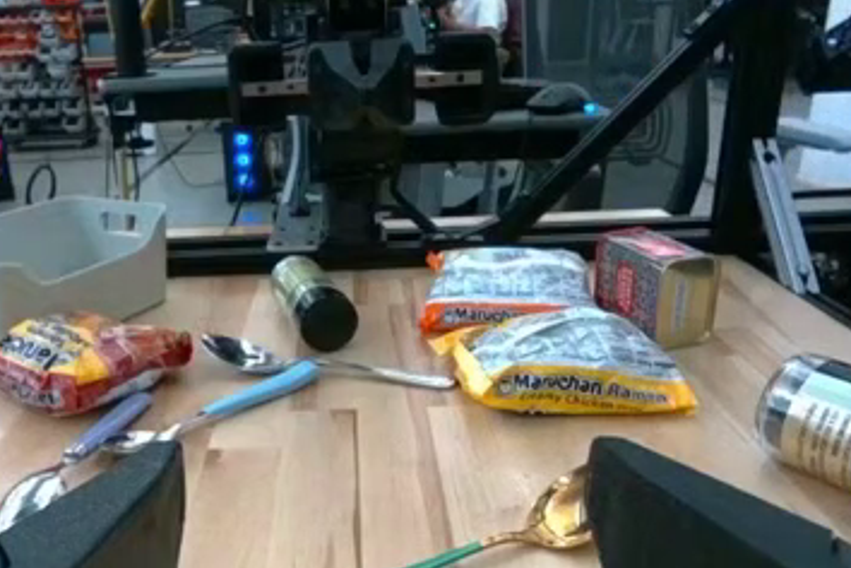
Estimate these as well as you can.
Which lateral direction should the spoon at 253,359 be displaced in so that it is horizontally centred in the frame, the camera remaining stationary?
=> Right.
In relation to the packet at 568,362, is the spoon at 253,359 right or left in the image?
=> Left.
